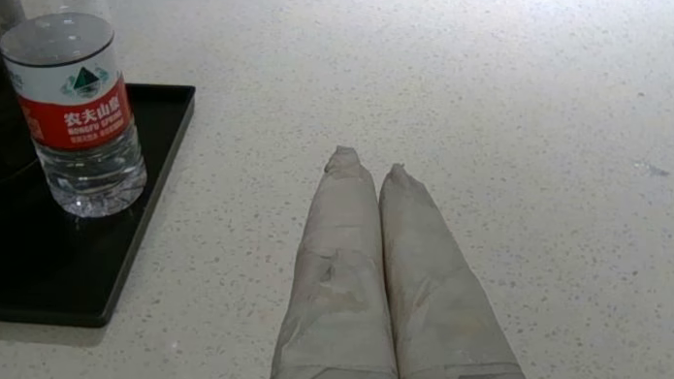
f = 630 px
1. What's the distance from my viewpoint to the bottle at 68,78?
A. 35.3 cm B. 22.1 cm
A. 35.3 cm
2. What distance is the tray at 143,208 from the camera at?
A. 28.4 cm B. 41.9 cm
B. 41.9 cm
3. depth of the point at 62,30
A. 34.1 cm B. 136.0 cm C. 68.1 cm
A. 34.1 cm
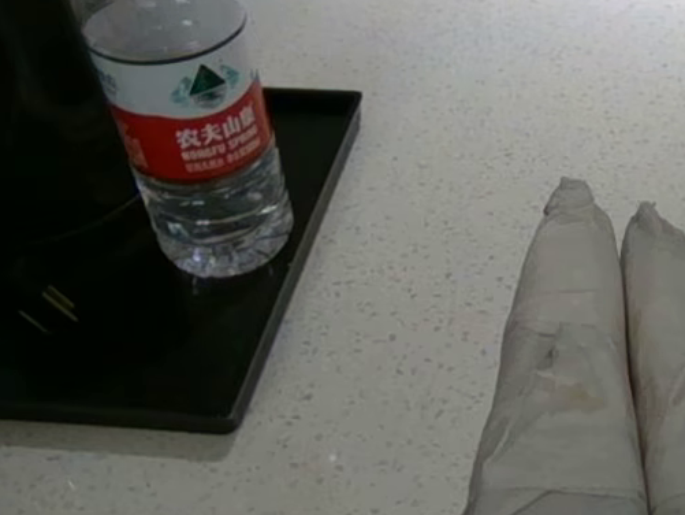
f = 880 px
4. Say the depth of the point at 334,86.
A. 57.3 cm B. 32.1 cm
A. 57.3 cm
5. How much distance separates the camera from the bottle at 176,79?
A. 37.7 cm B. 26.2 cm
A. 37.7 cm
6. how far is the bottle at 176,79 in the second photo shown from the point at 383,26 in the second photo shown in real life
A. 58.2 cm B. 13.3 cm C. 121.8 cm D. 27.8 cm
D. 27.8 cm
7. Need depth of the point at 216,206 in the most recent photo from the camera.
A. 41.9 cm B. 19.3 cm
A. 41.9 cm
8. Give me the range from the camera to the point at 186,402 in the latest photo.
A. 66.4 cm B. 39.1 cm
B. 39.1 cm
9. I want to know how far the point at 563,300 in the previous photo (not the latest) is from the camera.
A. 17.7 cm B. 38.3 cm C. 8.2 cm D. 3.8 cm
B. 38.3 cm
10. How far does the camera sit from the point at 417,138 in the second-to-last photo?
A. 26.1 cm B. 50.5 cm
B. 50.5 cm
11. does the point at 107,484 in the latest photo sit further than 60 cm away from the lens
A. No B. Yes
A. No
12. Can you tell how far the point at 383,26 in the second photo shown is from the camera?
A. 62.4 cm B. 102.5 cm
A. 62.4 cm
